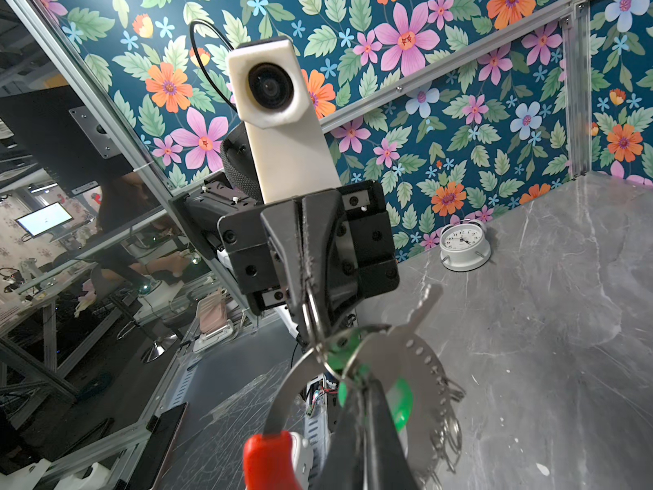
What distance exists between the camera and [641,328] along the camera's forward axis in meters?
0.340

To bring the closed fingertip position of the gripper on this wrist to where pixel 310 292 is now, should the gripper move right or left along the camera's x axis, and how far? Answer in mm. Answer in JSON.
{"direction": "left", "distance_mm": 18}

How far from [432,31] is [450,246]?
459mm

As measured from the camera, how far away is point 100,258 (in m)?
0.833

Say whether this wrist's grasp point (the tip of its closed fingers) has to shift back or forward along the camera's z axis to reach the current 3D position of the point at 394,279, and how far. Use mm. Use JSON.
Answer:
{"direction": "forward", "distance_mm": 87}

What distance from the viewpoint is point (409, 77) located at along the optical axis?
0.595 meters

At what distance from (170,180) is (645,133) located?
1.084 m

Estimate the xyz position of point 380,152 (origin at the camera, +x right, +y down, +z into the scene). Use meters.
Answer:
(0.144, -0.226, 0.690)

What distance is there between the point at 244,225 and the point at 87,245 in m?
0.861

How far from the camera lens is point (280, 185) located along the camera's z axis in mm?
178

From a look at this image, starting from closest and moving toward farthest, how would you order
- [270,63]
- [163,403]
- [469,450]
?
[270,63]
[469,450]
[163,403]

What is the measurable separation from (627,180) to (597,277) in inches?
13.38

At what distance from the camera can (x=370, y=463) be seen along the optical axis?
6.1 cm

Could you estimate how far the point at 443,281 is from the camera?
0.608 m

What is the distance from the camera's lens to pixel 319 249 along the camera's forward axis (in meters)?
0.123

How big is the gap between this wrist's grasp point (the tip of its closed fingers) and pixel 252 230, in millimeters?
108

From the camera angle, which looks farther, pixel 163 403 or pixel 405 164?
pixel 163 403

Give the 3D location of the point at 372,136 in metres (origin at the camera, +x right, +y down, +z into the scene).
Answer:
(0.121, -0.257, 0.673)

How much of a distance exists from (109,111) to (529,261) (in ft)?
3.000

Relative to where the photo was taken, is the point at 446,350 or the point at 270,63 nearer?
the point at 270,63

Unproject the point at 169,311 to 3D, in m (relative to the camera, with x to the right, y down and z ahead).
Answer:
(-0.637, 0.256, 1.251)

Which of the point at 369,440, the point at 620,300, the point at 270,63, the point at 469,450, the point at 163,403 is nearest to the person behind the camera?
the point at 369,440

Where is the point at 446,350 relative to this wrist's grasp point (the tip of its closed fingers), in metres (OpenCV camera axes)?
(0.206, 0.130, 0.380)

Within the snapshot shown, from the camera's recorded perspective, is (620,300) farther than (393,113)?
No

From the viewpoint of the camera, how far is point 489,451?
1.109 feet

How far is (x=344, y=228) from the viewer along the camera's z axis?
16.9cm

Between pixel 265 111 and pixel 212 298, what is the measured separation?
0.887 meters
